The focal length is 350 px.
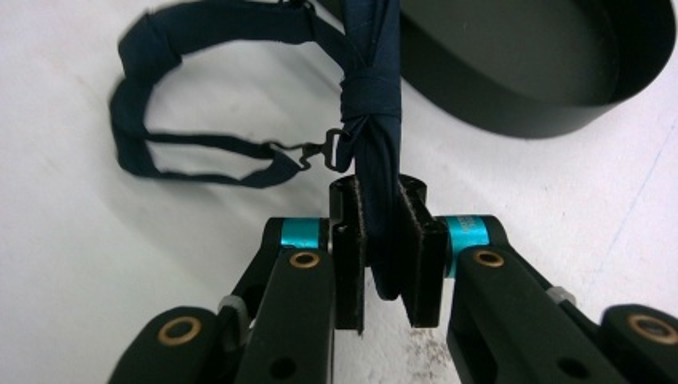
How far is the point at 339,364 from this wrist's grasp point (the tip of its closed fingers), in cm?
5.5

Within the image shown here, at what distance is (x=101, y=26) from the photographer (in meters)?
0.149

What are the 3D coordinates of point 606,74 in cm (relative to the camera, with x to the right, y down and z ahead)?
(15.0, -6.5, 19.3)

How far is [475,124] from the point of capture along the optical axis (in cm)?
16.4

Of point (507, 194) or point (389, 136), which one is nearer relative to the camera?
point (389, 136)

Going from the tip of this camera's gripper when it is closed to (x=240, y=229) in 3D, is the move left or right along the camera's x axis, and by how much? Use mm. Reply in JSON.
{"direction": "left", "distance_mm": 45}

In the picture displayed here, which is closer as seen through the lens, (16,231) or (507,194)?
(16,231)

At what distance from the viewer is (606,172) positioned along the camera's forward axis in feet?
0.566

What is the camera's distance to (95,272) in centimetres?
11.7

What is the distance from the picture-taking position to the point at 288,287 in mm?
61

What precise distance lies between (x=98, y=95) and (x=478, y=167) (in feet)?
0.540

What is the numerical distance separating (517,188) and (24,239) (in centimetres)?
19.4

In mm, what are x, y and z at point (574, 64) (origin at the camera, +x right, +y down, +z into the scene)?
(131, -70, 191)

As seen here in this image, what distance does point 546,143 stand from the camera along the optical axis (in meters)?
0.172

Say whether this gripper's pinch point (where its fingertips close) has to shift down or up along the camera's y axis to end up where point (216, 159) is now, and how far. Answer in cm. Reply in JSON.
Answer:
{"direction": "up", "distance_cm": 1.9}

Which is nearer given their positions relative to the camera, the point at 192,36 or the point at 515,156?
the point at 192,36

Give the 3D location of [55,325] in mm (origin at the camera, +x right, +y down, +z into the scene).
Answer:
(-90, 43, 110)

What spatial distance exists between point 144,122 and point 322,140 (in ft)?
0.234

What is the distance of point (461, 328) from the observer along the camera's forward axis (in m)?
0.071

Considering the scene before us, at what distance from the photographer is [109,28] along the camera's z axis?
14.9 cm

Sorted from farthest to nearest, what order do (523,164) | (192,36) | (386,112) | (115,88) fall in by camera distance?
(523,164)
(115,88)
(192,36)
(386,112)

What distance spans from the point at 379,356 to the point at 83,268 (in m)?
0.106

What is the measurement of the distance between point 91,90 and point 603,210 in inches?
9.12

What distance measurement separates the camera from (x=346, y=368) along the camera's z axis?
0.120 m

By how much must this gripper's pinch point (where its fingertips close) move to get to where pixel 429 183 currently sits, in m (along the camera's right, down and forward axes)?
(0.031, -0.010, 0.039)

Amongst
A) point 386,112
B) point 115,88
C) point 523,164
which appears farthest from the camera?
point 523,164

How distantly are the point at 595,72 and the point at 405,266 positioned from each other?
0.607 ft
